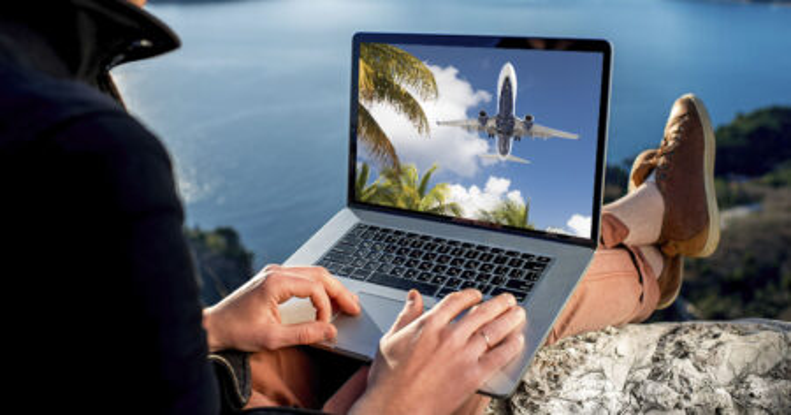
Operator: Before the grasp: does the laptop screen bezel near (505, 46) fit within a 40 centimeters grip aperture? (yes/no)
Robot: Yes.
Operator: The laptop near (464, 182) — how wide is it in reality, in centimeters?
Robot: Approx. 36.7 centimeters.
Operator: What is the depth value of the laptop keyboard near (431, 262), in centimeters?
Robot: Approx. 125.7 centimeters.
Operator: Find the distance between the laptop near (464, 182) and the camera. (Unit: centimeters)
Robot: Approx. 132.9 centimeters.
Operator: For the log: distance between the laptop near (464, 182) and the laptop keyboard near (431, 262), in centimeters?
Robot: Approx. 13.6 centimeters.
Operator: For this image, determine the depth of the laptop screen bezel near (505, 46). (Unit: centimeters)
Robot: Approx. 127.0 centimeters.
